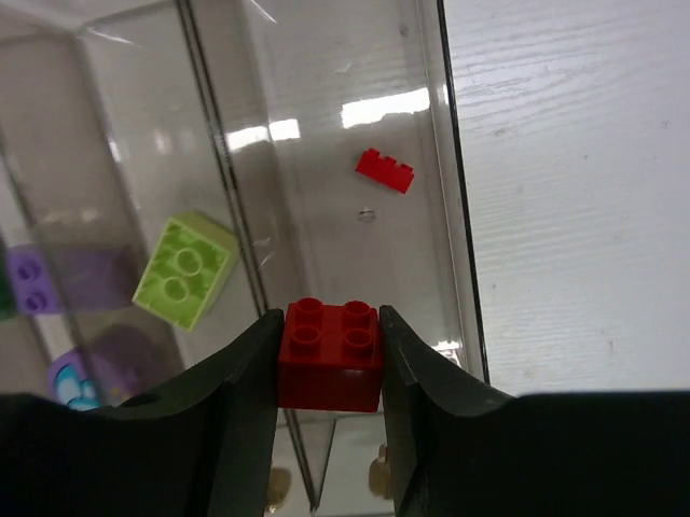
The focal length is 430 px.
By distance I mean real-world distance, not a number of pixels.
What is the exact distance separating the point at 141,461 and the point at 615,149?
208mm

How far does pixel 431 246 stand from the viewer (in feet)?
0.670

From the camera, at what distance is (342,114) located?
191 millimetres

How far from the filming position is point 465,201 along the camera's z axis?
0.646 feet

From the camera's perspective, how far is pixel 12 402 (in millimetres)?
33

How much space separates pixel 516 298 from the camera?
20.8cm

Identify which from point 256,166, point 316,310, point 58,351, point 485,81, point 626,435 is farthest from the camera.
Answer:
point 58,351

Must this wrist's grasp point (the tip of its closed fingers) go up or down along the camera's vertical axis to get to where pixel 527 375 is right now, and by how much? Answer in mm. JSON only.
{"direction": "down", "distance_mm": 40}

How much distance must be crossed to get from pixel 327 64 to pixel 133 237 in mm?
130

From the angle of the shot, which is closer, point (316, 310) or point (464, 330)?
point (316, 310)

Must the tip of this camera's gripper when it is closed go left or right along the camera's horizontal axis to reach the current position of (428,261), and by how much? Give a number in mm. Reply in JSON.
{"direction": "right", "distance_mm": 45}

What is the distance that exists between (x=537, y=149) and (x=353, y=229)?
0.296 ft

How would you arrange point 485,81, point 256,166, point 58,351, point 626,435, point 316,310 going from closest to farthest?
point 626,435
point 316,310
point 485,81
point 256,166
point 58,351

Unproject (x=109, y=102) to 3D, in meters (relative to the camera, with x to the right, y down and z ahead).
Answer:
(-0.113, -0.076, 0.200)

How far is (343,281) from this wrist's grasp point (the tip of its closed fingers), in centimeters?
6.5

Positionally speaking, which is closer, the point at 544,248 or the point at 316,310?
the point at 316,310

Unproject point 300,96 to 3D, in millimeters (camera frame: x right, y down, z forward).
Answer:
(-21, -74, 191)

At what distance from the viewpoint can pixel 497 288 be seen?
0.207 metres

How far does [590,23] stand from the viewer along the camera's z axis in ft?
0.564

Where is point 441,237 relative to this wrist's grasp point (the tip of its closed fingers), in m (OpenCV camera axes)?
(0.050, -0.031, 0.053)

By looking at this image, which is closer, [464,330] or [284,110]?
[284,110]

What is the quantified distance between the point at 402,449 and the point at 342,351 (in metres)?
0.046

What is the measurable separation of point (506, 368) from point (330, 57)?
17.3 cm

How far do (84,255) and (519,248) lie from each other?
20.6 cm

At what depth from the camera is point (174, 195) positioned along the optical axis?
0.210 m

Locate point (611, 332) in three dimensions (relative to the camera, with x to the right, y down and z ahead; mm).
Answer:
(130, 35, 207)

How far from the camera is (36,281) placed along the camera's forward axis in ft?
0.677
